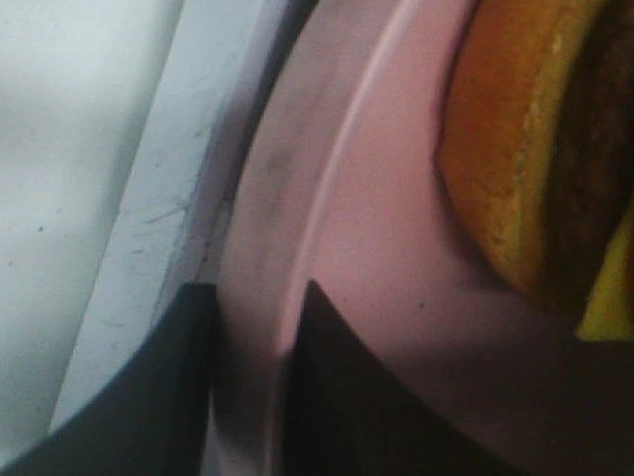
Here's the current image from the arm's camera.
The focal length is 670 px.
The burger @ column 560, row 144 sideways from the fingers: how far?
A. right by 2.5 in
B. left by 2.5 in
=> A. right by 2.5 in
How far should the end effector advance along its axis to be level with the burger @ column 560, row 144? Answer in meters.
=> 0.026 m.
